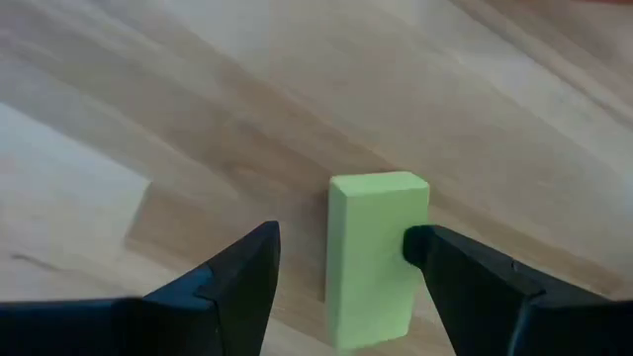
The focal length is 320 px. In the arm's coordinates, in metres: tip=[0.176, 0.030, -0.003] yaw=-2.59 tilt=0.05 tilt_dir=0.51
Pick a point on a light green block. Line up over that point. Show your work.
Light green block: at (376, 258)
Going straight down, the gripper lands at: (355, 233)
Error right in the image ≈ 0.007 m
Error up in the image ≈ -0.007 m
Image right, in the arm's axes = (cos(yaw), sin(yaw)) = (cos(-2.59), sin(-2.59)) = (-0.852, -0.524)
Image up, in the arm's axes = (-sin(yaw), cos(yaw)) = (0.524, -0.852)
Move = error right · image right + error up · image up = 0.007 · (-0.852, -0.524) + (-0.007) · (0.524, -0.852) = (-0.010, 0.002) m
Target = tip + move = (0.176, 0.030) + (-0.010, 0.002) = (0.166, 0.032) m
Length of the move = √((-0.010)² + 0.002²) = 0.010 m
Lined up before the move (within 0.02 m)? 0.010 < 0.02, so yes
